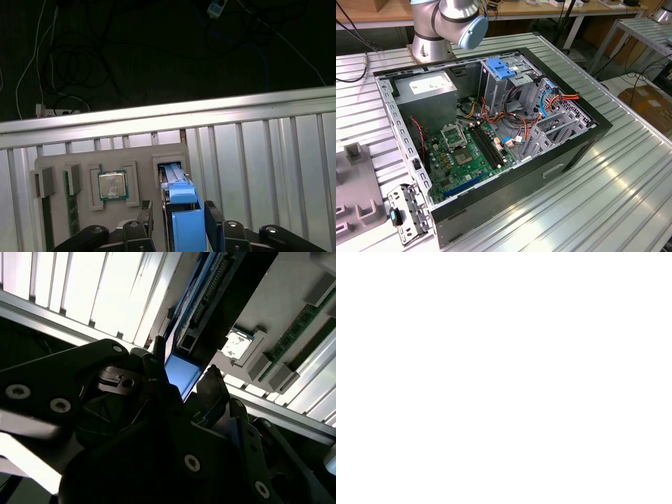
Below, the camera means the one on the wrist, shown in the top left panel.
- Depth to the ribbed table seen at (263, 157), please. Report lengths in centimetres. Round it. Tell me briefly.
- Its depth is about 29 centimeters.
- How far would I have to move to get from the ribbed table seen at (263, 157) to the disk seen at (186, 231) in a straight line (centimetres)? Round it. Tell me briefly.
- About 21 centimeters, straight-line.
- Of the grey tray seen at (58, 163) and the disk seen at (186, 231), which lies nearer to the camera? Tell me briefly.
- Pretty sure it's the disk.
- please estimate depth for the spot at pixel (298, 110)
Report lengths in centimetres. Round it. Tell me briefly.
- Maybe 30 centimeters.
- How distant is the grey tray seen at (58, 163) from the spot at pixel (196, 181) (centimetres)? Round it. Tell me briefly.
- Roughly 19 centimeters.
